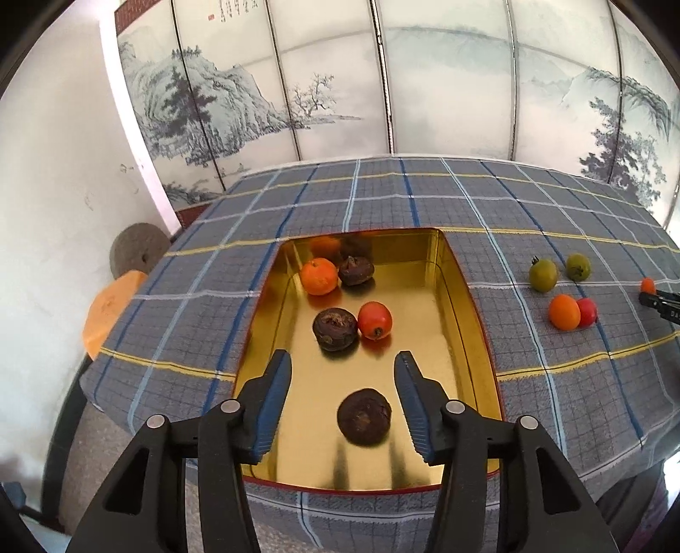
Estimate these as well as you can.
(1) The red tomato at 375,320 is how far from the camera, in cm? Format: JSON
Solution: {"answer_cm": 21.6}
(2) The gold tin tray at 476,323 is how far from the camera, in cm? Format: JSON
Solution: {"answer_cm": 17.5}
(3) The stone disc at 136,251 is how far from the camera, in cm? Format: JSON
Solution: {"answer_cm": 119.7}
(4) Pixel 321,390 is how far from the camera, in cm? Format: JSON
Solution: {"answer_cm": 20.7}
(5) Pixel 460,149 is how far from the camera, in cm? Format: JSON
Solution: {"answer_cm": 82.4}
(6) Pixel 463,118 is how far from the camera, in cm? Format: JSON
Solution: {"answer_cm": 73.3}
